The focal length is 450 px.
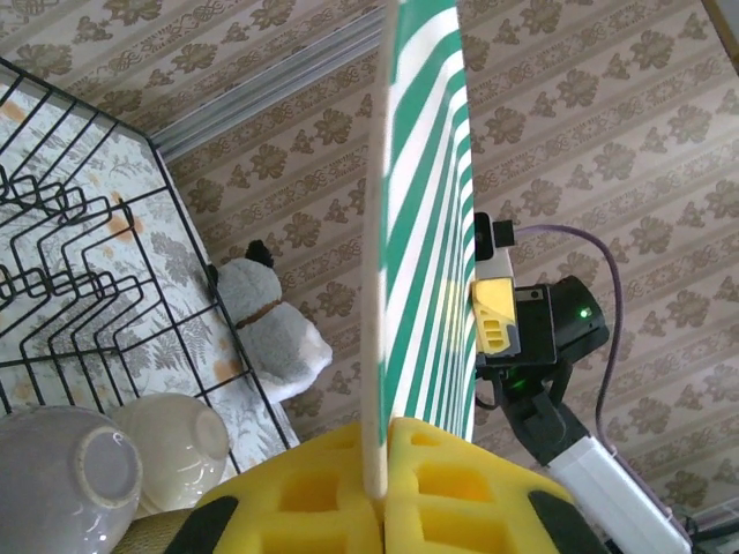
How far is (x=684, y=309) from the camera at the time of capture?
763 millimetres

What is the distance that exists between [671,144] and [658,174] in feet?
0.178

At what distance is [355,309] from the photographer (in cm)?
81.4

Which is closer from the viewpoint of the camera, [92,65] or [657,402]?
[92,65]

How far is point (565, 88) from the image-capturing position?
0.772m

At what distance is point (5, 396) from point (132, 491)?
0.135 meters

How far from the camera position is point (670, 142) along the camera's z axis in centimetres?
75.7

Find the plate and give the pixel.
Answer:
[430, 219]

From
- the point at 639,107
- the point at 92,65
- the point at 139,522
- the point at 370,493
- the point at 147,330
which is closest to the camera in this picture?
the point at 370,493

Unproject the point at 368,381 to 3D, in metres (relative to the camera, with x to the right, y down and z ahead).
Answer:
(-0.001, 0.016, 0.067)

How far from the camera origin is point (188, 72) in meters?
0.693

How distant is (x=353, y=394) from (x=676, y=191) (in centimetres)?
66.1

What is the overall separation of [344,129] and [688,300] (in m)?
0.668

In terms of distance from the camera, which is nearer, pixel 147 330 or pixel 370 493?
pixel 370 493

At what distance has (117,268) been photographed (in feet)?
1.733

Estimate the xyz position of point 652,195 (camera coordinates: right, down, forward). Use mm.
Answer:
(478, -140, 763)

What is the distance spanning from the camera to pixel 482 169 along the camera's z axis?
79.0 cm

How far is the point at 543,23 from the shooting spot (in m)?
0.772
